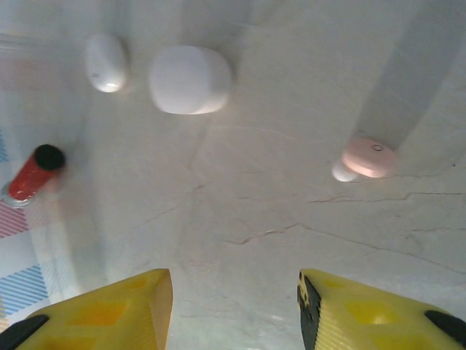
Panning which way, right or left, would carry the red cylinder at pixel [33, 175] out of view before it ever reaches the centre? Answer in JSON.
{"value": "right"}
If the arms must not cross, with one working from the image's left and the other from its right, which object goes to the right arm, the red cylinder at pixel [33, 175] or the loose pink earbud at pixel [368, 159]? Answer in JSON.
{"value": "the loose pink earbud"}
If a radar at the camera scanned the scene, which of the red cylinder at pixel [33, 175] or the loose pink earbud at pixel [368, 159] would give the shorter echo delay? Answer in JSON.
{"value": "the loose pink earbud"}
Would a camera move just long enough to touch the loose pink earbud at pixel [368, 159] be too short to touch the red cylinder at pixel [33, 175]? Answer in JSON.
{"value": "yes"}
